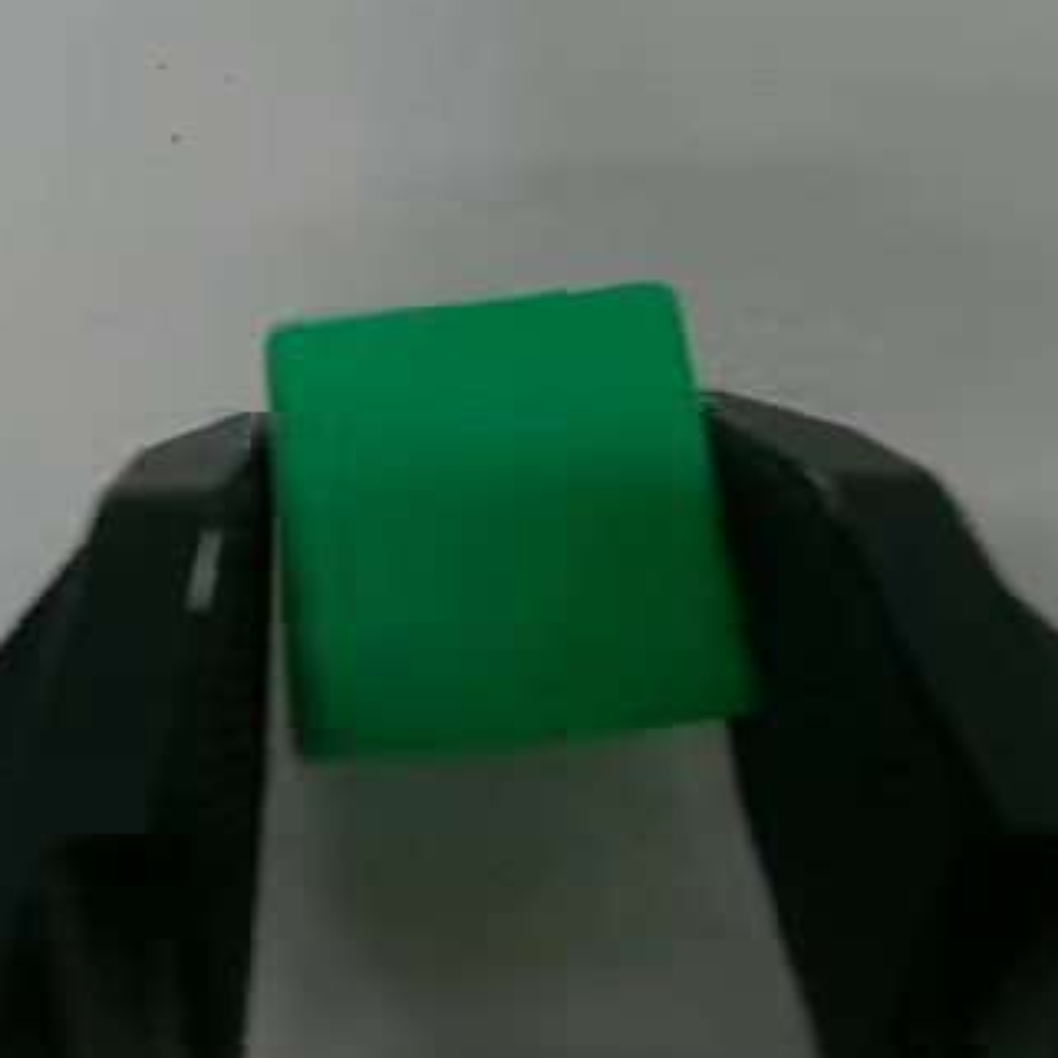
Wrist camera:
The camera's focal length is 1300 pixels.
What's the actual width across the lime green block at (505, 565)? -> 28 millimeters
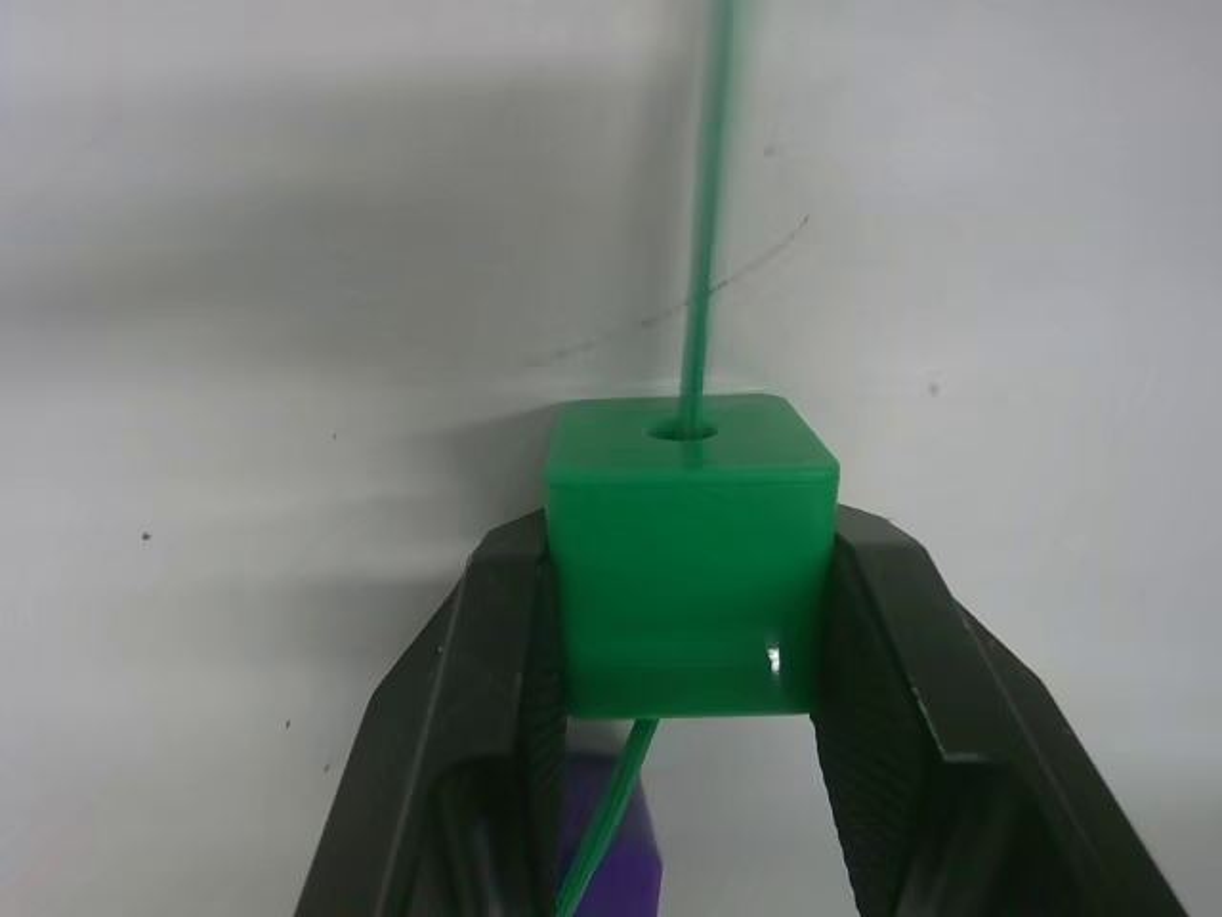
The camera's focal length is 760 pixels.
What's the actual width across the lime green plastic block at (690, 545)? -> 27 millimeters
